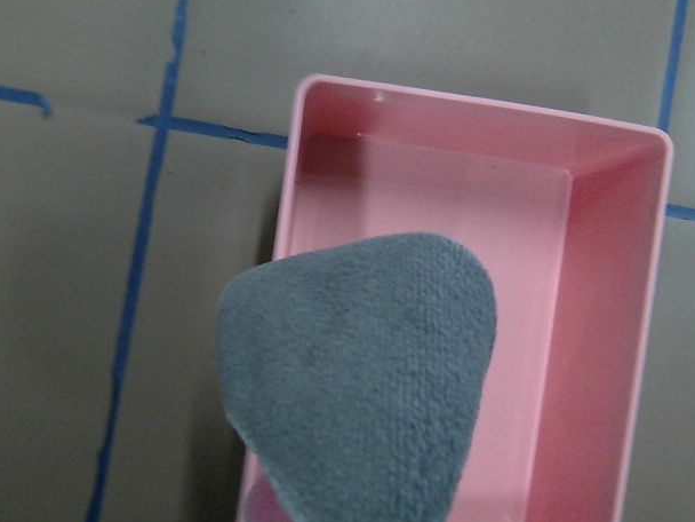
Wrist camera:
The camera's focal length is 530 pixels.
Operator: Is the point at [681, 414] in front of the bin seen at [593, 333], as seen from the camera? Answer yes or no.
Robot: No
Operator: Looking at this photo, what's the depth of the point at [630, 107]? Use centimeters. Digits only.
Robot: 44.6
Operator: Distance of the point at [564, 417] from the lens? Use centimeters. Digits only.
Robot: 41.8
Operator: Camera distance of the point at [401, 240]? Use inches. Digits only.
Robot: 6.8
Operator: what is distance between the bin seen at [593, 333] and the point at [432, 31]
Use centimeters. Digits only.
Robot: 26.6
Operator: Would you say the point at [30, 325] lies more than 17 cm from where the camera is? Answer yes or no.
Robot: Yes
